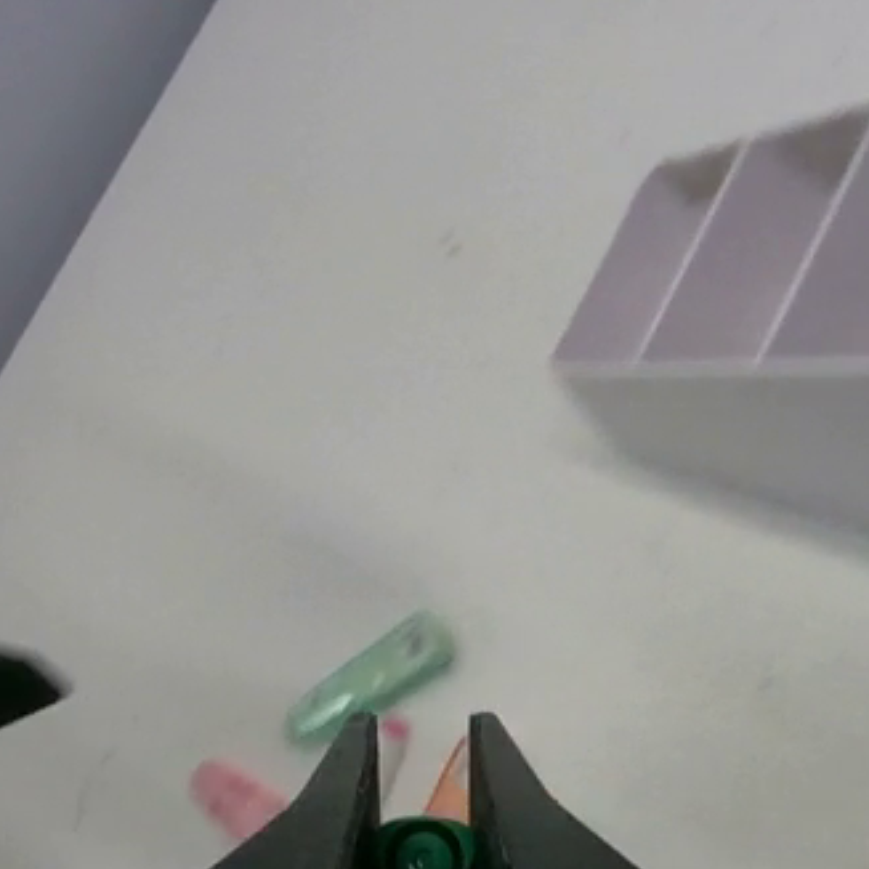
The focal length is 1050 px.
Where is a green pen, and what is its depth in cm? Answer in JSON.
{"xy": [413, 649], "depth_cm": 44.3}
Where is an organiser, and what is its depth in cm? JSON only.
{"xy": [822, 322], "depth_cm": 29.6}
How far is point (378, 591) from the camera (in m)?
0.48
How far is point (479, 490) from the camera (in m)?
0.47
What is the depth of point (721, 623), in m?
0.40
